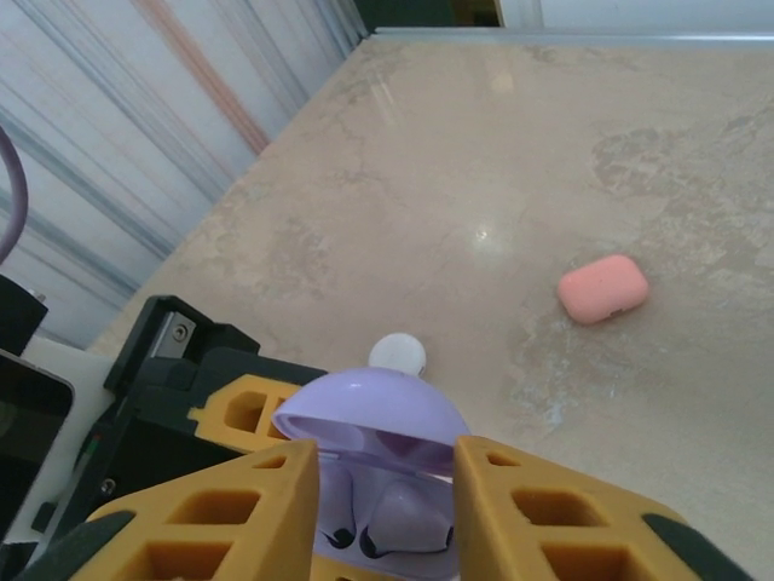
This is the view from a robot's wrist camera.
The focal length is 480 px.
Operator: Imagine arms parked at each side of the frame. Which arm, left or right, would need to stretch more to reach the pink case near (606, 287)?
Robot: Left.
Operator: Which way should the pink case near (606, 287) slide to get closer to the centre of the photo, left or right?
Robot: Left.
